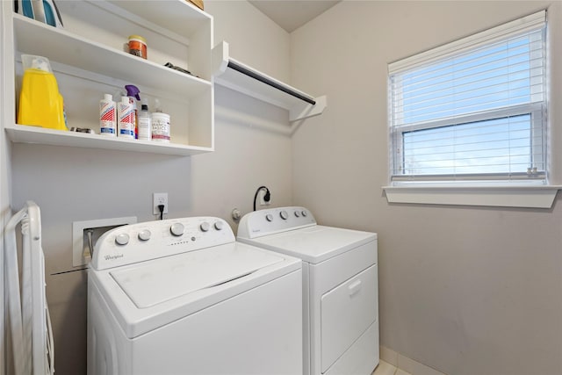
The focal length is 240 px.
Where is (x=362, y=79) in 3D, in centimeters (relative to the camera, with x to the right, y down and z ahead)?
(58, -78, 175)

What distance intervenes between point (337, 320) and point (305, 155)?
1.30 metres

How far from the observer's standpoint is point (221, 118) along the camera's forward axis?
1.69 m

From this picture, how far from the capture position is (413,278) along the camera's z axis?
154 cm

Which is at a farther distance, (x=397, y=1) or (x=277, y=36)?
(x=277, y=36)

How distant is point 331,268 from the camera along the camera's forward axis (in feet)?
3.90

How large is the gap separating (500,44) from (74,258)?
2.35 meters

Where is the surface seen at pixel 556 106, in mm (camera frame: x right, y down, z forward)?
(1257, -369, 1107)

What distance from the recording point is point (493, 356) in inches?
50.7

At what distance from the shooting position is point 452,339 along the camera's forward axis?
1.40m

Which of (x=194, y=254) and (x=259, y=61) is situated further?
(x=259, y=61)

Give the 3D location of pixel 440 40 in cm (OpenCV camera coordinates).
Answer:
(94, -86, 142)

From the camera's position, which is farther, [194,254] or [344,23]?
[344,23]

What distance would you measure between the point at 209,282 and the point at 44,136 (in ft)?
2.72

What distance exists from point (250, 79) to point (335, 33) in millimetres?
824

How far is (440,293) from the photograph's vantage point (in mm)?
1440

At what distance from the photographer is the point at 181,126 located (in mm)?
1471

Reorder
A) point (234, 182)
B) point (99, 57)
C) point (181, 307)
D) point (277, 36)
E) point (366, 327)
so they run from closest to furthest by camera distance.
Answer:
point (181, 307) → point (99, 57) → point (366, 327) → point (234, 182) → point (277, 36)

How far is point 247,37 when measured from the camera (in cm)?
187

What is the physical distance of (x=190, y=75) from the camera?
1227 mm

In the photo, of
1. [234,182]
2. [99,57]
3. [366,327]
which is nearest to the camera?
[99,57]

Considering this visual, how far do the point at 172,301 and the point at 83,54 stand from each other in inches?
41.9

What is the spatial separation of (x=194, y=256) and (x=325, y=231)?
0.92 meters
